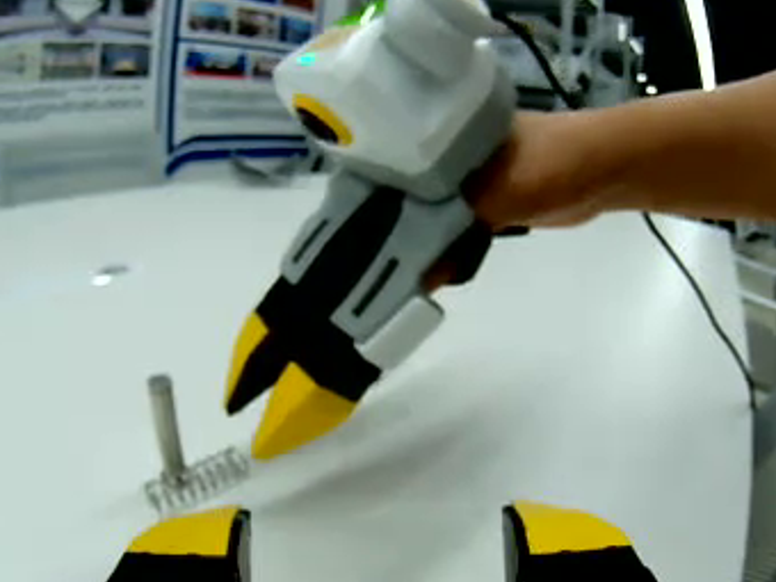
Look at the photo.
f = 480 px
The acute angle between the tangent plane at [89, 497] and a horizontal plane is 0 degrees.
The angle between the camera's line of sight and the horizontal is 20 degrees.
